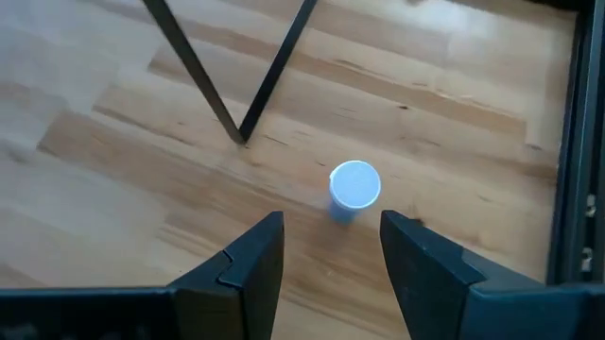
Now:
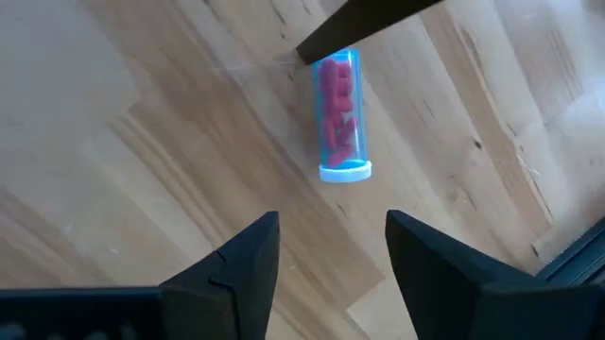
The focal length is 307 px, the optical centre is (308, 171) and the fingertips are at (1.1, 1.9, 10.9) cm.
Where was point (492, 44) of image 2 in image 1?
[358, 53]
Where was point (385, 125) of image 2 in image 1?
[325, 136]
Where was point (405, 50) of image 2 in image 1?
[306, 91]
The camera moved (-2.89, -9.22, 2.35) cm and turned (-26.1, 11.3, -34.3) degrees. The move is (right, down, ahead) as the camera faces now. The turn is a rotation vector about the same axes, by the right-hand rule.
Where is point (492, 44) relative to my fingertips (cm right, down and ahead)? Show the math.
Same point in image 1: (358, 53)
Lens distortion: small
Without the rotation = (358, 53) rotated by (26.1, -11.3, 34.3) degrees = (427, -86)
Disparity in y = -86 - 44 = -130 px
Pixels from centre = -86 - 171 = -257 px
Depth = (focal length · move down - pixels from centre · move ahead) / disparity = (307 · (-9.22) - (-257) · 2.35) / (-130) = (-2830.54 - (-603.95)) / (-130) = -2226.59 / (-130) = 17.1 cm
Right of the camera = (x - centre x) · depth / focal length = (492 - 308) · 17.1 / 307 = 10.2 cm
Down from the camera = (y - centre y) · depth / focal length = (44 - 171) · 17.1 / 307 = -7.1 cm
Offset = (right, down, depth) - fingertips = (10.2, -7.1, 17.1) - (1.1, 1.9, 10.9) = (9.1, -9.0, 6.2) cm
Between the fingers? no
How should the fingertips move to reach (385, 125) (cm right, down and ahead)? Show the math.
Same point in image 1: (325, 136)
Lens distortion: small
Without the rotation = (325, 136) rotated by (26.1, -11.3, 34.3) degrees = (331, -16)
Disparity in y = -16 - 125 = -141 px
Pixels from centre = -16 - 171 = -187 px
Depth = (focal length · move down - pixels from centre · move ahead) / disparity = (307 · (-9.22) - (-187) · 2.35) / (-141) = (-2830.54 - (-439.45)) / (-141) = -2391.09 / (-141) = 17.0 cm
Right of the camera = (x - centre x) · depth / focal length = (385 - 308) · 17.0 / 307 = 4.3 cm
Down from the camera = (y - centre y) · depth / focal length = (125 - 171) · 17.0 / 307 = -2.5 cm
Offset = (right, down, depth) - fingertips = (4.3, -2.5, 17.0) - (1.1, 1.9, 10.9) = (3.2, -4.4, 6.1) cm
Between the fingers? no
